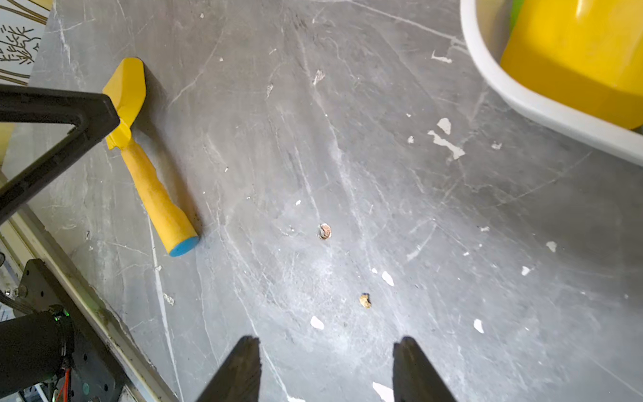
the depth at the storage box at pixel (474, 21)? Round it. That's 5 inches.
What depth would a depth sensor at the camera report for pixel (442, 298)? Round it. It's 8 inches away.
How far off is the whole shovel at pixel (145, 166) from whoever took this picture? Round it. The depth is 11 inches.
Distance of pixel (252, 224) from the lens? Round it. It's 10 inches away.
Is the distance from the camera to pixel (143, 113) smaller than the distance from the camera to pixel (235, 312)? (Y/N) N
